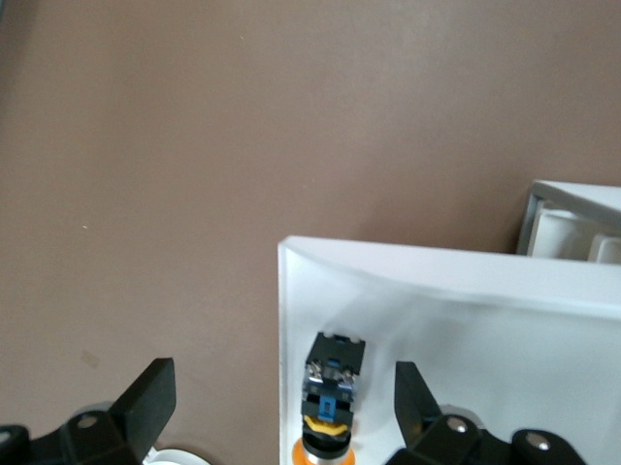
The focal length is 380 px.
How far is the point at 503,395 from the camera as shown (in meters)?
0.210

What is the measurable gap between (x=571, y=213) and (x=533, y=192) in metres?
0.093

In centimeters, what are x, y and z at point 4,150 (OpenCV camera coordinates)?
(-41.9, -11.3, 50.5)

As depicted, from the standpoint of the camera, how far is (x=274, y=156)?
42.3 cm

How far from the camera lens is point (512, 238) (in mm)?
390

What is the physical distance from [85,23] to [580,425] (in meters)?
0.581

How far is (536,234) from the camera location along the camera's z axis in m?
0.303

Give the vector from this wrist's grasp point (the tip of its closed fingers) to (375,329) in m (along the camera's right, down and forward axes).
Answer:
(0.048, -0.004, 0.055)

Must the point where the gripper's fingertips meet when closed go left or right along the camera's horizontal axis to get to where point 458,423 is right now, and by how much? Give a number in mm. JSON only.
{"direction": "right", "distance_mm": 51}

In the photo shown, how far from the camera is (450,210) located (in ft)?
1.299

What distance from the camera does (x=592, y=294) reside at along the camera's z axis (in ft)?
0.516

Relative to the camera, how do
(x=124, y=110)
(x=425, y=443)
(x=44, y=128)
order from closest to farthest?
(x=425, y=443) → (x=124, y=110) → (x=44, y=128)

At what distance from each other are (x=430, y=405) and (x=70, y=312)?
23.72 inches

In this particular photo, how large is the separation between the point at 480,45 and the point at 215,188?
0.316 metres

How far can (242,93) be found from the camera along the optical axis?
1.348 feet

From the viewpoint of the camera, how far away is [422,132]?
381mm

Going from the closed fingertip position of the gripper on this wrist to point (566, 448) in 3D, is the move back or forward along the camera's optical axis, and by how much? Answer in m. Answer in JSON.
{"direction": "back", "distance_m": 0.069}

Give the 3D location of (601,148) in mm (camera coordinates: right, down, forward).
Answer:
(271, -80, 350)

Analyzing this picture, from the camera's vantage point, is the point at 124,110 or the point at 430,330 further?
the point at 124,110

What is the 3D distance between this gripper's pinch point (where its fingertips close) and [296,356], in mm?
83

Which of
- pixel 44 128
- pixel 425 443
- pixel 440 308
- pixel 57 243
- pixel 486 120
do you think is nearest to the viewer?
pixel 425 443

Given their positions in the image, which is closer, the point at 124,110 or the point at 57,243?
the point at 124,110

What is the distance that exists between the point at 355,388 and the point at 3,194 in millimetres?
581

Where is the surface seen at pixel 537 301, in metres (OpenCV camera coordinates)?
(0.095, 0.029, 0.158)

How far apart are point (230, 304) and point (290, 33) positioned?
0.329m

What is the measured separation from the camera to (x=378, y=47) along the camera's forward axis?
1.207 feet

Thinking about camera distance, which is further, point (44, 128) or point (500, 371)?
point (44, 128)
